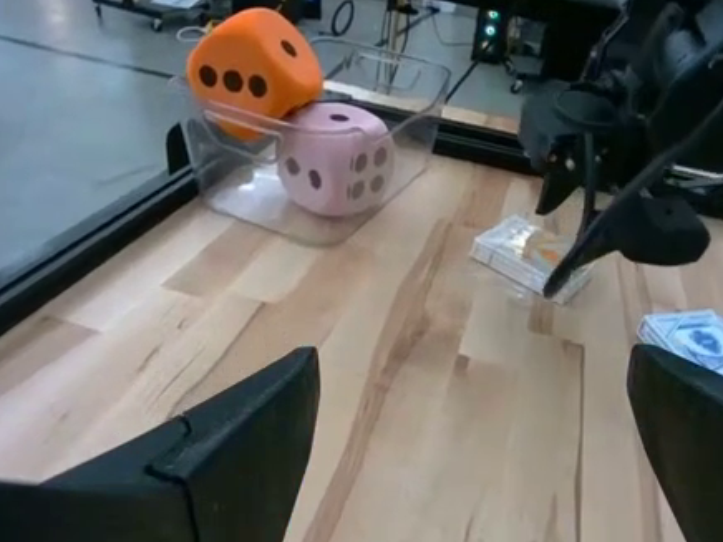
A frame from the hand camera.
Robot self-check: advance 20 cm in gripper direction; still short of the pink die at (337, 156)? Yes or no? yes
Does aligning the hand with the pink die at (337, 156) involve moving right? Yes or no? no
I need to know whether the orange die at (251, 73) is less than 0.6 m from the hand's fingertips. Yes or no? yes
